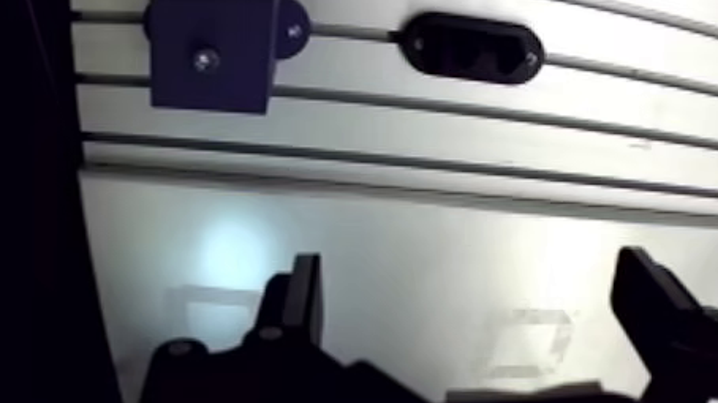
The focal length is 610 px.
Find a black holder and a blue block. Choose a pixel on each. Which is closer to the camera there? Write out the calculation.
Black holder: pixel (475, 48), depth ≈ 41.2 cm
Blue block: pixel (214, 40), depth ≈ 34.6 cm
Depths: 34.6 < 41.2
Answer: blue block
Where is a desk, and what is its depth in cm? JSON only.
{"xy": [487, 174], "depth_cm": 48.6}
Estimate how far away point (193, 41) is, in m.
0.346
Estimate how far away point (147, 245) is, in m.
0.495
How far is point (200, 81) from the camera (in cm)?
35.9
